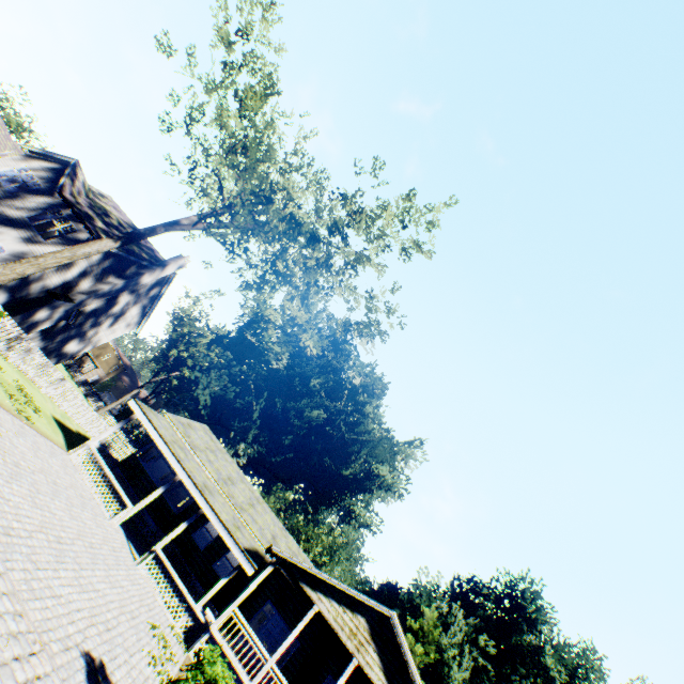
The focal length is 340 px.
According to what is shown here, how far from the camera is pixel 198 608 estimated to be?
14.2 metres

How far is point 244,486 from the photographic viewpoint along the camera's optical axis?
23.9 m

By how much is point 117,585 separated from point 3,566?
6020 mm

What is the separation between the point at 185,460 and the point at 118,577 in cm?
671

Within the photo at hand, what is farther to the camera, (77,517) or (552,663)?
(552,663)

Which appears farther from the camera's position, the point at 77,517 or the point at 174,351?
the point at 174,351

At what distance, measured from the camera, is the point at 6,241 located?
20.7 metres

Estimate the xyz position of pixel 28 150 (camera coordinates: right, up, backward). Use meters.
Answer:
(-22.47, 13.74, -24.50)

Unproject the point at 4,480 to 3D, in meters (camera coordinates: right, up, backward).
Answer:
(-8.12, -3.33, -8.23)

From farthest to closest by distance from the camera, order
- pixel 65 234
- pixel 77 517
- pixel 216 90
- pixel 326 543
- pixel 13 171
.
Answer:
pixel 326 543 → pixel 13 171 → pixel 65 234 → pixel 216 90 → pixel 77 517

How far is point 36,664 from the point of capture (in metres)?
5.23

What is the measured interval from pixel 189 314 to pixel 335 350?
22.0m

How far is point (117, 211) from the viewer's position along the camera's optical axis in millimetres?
29516

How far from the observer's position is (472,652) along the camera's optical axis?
37.5m

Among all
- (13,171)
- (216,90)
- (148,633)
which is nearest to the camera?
(148,633)

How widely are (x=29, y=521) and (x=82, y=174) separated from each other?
89.4 feet

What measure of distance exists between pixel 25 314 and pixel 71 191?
9309mm

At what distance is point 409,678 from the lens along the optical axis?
14383 millimetres

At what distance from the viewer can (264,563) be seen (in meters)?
19.4

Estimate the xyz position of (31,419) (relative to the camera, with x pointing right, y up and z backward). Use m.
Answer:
(-12.49, -3.12, -13.76)

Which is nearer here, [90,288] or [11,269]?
[11,269]

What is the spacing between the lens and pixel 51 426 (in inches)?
642

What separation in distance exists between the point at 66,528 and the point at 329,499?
1922 inches
